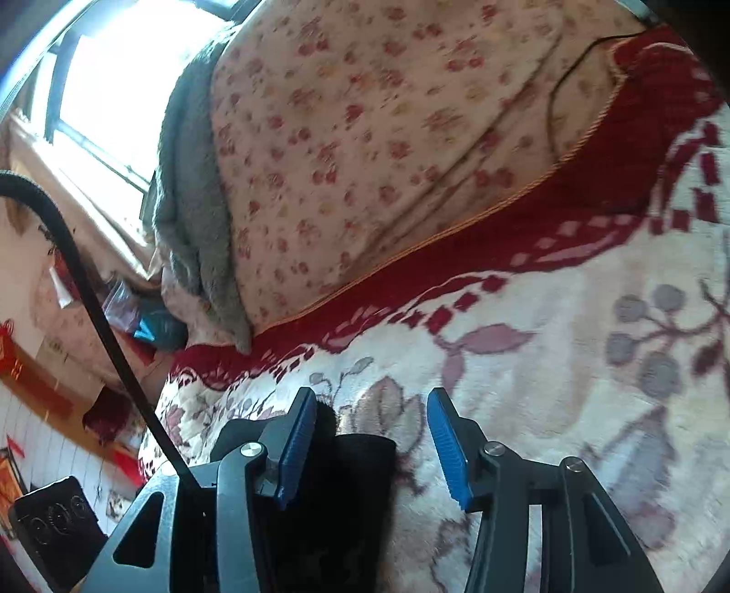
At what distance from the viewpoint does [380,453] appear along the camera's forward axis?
180 mm

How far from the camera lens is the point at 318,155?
0.376 metres

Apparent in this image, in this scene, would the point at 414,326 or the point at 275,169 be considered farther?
the point at 275,169

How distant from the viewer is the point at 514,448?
13.1cm

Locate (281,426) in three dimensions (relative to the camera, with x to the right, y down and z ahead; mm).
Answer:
(-31, 37, 92)

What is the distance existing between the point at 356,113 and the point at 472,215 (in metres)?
0.222

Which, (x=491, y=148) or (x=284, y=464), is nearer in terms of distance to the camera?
(x=284, y=464)

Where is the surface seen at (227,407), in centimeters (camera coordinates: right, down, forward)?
(-30.7, 18.4, 54.0)

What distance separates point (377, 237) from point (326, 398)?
0.220m

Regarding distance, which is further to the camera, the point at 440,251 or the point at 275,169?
the point at 275,169

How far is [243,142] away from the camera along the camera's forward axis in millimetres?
399

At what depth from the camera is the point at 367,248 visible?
1.265 feet

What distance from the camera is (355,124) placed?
0.327 m

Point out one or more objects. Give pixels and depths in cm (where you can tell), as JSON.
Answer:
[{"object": "grey garment", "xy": [192, 219], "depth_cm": 53.2}, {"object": "pants", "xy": [347, 493]}]

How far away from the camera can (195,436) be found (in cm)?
60.4

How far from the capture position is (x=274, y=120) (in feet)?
1.178

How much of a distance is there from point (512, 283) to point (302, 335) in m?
0.363
